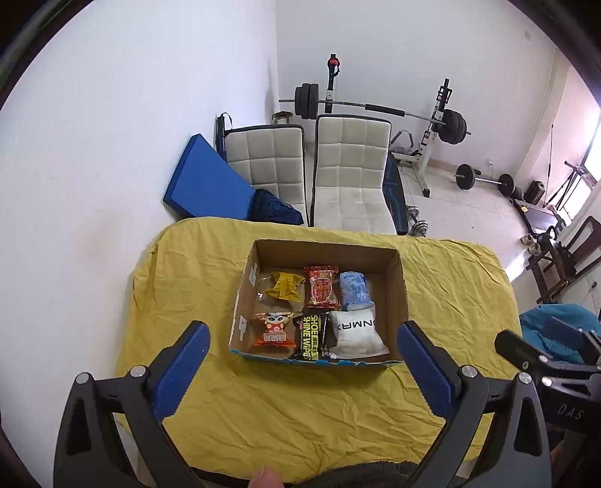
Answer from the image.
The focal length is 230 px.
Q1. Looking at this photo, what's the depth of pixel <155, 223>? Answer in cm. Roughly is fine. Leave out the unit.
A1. 60

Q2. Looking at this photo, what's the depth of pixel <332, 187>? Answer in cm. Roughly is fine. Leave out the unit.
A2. 124

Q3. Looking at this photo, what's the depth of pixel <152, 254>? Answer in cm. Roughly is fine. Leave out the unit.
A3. 55

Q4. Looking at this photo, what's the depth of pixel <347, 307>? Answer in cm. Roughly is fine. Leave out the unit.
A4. 49

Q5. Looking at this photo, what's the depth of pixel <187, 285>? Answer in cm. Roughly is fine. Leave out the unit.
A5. 53

